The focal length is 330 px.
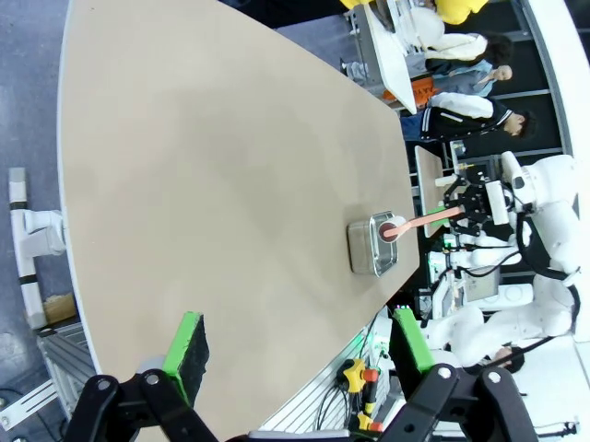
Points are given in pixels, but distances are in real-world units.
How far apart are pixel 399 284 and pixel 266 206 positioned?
25.90 inches

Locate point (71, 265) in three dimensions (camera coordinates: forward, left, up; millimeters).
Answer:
(232, 183, -33)

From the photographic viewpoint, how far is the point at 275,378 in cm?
43.4

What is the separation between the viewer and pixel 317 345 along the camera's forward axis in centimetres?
53.9

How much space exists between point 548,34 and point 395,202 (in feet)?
14.888

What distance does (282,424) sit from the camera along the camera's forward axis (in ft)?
2.174

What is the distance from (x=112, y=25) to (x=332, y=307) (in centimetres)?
54.6

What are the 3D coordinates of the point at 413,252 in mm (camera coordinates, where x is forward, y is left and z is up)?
(1155, -430, -96)

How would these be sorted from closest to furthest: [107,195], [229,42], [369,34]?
1. [107,195]
2. [229,42]
3. [369,34]

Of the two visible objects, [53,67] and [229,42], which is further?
[53,67]

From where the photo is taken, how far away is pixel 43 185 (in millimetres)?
874

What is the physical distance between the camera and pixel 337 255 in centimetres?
62.9

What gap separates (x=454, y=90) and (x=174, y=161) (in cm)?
324.5

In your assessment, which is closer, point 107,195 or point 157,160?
point 107,195

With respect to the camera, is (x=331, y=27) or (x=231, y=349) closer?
(x=231, y=349)

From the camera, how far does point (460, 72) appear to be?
8.669ft

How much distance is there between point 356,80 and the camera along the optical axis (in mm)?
3216

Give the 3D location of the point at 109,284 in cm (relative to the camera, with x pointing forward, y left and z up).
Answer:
(25.8, 16.1, -5.1)

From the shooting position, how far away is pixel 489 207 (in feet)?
1.912

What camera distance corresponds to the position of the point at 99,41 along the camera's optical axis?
251 mm

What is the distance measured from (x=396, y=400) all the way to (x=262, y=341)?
1137 mm

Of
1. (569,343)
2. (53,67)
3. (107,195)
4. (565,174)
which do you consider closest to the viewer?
(107,195)

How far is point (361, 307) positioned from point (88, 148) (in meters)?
0.611
